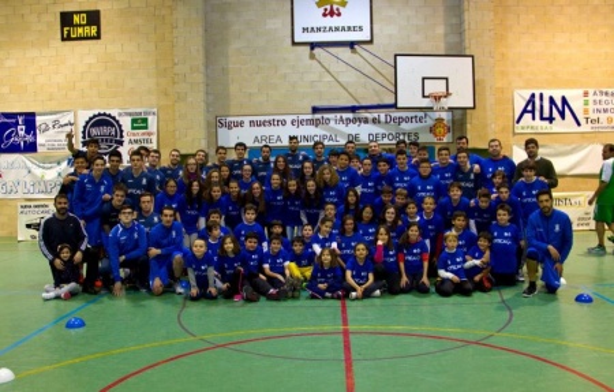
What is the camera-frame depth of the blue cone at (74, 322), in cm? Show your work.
Edge pixels: (65, 325), (85, 322)
Real size across the view ≈ 20.7 cm
Size in pixels = sqrt((85 - 65)^2 + (325 - 322)^2) = 20 px
Focal length ≈ 600 px
Depth = focal length * real size / size in pixels = 600 * 20.7 / 20 = 621.0 cm
